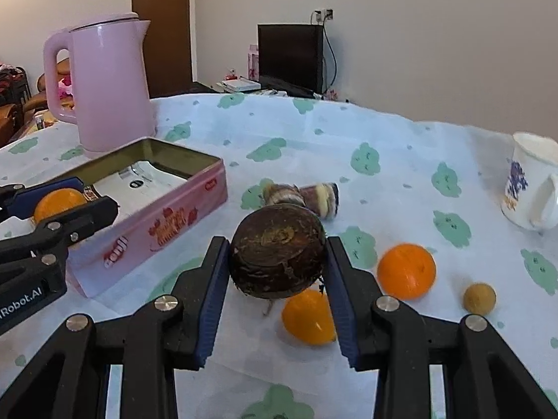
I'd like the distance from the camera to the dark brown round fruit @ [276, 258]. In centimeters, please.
Approx. 10.3 centimeters
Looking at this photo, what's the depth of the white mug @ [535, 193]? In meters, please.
Approx. 0.250 meters
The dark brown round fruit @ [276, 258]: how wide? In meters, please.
Approx. 0.035 meters
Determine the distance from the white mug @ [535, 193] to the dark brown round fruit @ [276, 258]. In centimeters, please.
Approx. 33.1 centimeters
